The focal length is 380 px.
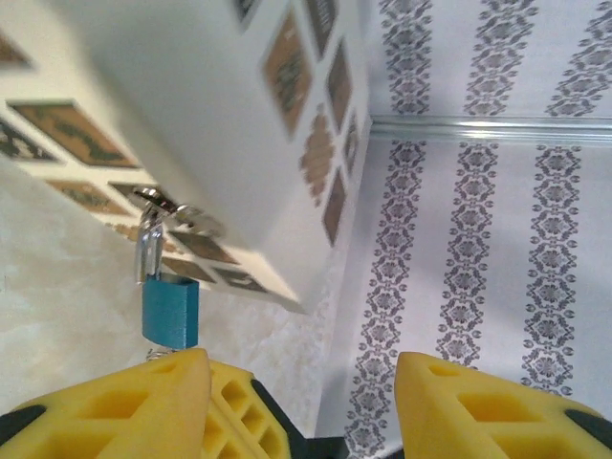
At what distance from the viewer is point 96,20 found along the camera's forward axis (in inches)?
2.58

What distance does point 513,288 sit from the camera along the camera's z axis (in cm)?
64.5

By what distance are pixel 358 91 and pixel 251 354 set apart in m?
0.240

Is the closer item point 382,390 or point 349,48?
point 349,48

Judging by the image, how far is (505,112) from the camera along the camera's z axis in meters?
0.687

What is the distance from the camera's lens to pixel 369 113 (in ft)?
2.535

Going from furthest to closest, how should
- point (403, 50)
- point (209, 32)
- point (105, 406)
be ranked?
point (403, 50) → point (209, 32) → point (105, 406)

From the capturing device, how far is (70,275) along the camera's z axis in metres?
0.161

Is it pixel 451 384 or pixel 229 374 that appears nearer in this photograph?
pixel 451 384

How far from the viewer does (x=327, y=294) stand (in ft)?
1.879

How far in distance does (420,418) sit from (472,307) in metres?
0.648

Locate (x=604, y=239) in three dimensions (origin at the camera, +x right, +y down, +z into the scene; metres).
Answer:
(0.512, 0.012, 0.623)

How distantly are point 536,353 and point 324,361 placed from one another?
0.347 m

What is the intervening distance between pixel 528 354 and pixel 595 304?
0.133 m

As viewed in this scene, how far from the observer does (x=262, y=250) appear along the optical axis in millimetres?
144

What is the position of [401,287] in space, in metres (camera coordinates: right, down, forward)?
(0.189, 0.102, 0.699)

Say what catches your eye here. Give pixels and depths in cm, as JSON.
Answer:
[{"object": "padlock", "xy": [170, 311], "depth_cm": 13.5}]

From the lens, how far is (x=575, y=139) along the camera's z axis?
672 mm
